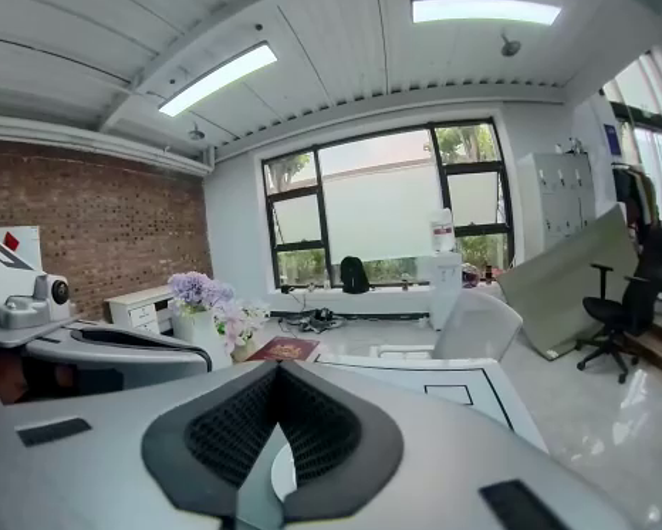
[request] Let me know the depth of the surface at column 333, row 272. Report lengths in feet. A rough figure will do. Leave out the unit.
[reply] 11
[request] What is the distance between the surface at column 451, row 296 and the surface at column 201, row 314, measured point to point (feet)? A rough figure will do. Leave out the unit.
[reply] 8
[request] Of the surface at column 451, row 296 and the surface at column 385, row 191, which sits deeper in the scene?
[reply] surface at column 385, row 191
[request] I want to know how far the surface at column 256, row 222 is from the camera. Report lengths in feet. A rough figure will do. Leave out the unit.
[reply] 11
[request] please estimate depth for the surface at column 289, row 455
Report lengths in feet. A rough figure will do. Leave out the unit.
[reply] 1
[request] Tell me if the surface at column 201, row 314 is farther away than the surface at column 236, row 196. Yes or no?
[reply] No.
